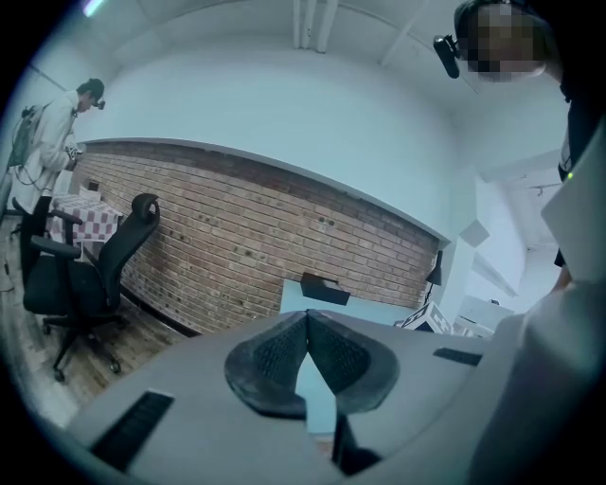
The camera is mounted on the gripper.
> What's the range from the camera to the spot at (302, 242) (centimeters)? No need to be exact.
92 centimeters from the camera.
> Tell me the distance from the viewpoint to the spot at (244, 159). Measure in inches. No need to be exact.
Estimated at 34 inches.
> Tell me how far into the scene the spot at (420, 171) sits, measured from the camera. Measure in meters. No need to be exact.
Around 0.86 meters.
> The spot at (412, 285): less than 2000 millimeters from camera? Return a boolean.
True
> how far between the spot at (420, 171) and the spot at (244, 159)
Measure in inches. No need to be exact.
About 51 inches, straight-line.
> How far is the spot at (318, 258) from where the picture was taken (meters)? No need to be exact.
It's about 0.93 meters away.
